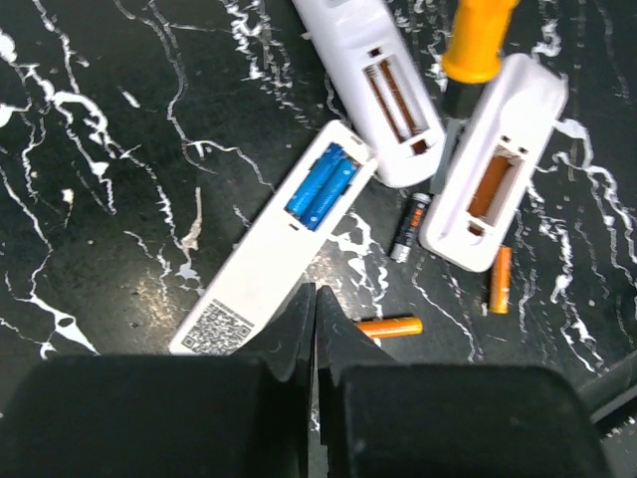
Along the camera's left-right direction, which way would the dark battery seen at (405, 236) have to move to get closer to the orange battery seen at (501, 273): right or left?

Right

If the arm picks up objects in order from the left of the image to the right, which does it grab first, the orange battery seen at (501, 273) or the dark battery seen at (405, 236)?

The dark battery

